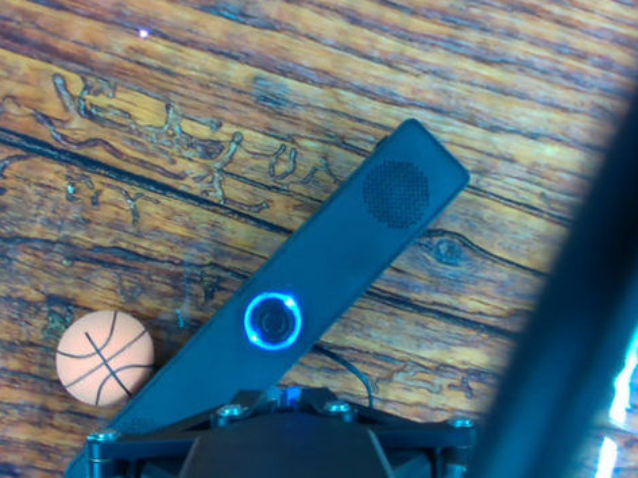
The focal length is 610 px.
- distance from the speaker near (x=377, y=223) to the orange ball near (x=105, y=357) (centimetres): 19.0
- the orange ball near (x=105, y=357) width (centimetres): 5.9
